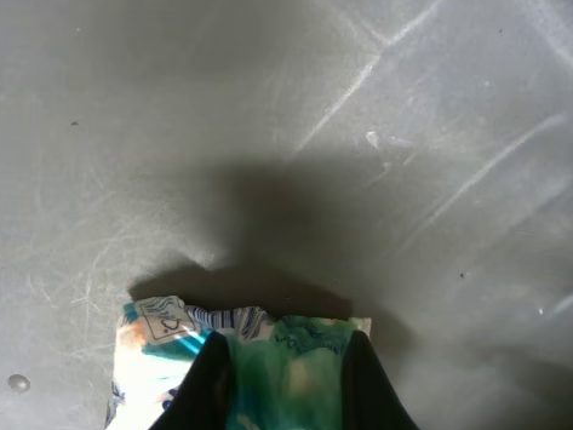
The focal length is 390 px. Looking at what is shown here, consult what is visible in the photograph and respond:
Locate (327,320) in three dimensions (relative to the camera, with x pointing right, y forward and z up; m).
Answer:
(0.011, 0.106, -0.028)

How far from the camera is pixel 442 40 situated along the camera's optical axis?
0.283 ft

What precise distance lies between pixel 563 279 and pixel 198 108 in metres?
0.10

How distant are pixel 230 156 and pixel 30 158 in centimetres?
4.9

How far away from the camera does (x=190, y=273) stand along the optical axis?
0.341 feet

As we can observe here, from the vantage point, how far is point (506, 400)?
0.376ft

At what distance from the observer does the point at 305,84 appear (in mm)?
89

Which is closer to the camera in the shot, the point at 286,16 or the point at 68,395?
the point at 286,16

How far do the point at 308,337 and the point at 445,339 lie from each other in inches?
1.71

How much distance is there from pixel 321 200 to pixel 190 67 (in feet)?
0.14

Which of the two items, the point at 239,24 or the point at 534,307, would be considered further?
the point at 534,307

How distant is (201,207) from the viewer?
0.10m

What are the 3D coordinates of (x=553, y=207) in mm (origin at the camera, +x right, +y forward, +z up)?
(65, 98, 2)

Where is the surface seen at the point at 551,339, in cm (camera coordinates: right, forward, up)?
(7.2, 11.0, -3.4)

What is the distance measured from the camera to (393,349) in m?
0.11

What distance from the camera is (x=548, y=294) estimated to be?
0.347 ft

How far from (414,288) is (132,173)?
0.08 metres

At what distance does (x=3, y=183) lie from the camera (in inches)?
3.72

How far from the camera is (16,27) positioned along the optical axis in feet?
0.27
